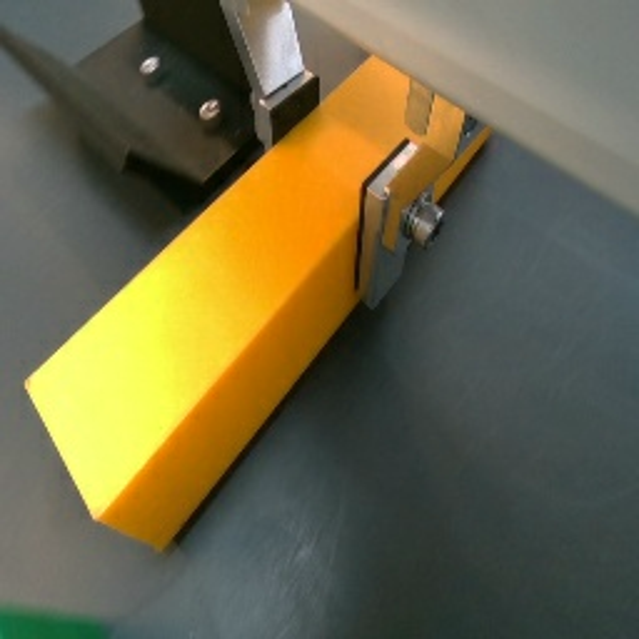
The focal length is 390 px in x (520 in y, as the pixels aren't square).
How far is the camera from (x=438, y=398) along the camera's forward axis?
0.454ft

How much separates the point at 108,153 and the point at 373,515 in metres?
0.139

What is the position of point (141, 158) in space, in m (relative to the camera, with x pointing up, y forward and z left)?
(0.047, 0.150, 0.066)

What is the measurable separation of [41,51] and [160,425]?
7.89 inches

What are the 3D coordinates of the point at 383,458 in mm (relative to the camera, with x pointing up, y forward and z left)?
(-35, 131, -24)

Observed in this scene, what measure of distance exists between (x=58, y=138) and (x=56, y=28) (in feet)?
0.304

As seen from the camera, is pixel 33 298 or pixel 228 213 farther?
pixel 33 298

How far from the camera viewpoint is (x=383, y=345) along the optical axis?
0.148m

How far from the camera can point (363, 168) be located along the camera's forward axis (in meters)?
0.122

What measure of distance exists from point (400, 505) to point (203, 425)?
6.6 centimetres

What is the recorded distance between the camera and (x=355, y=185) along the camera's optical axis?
119mm

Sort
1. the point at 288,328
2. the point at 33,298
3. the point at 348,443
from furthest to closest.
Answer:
1. the point at 33,298
2. the point at 348,443
3. the point at 288,328

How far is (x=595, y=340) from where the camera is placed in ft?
0.474

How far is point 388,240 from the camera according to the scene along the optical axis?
11.3 cm

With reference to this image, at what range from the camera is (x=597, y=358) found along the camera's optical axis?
141 mm

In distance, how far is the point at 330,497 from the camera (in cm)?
12.6

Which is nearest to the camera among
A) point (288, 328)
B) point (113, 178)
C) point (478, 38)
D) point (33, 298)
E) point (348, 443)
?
point (478, 38)

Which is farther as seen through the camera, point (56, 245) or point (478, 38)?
point (56, 245)

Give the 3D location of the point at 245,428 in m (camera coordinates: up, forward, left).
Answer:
(-0.025, 0.119, 0.020)

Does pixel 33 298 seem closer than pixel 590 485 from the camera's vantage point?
No

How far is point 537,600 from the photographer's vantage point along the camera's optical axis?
11.1 centimetres

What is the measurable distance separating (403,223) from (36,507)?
0.451 feet
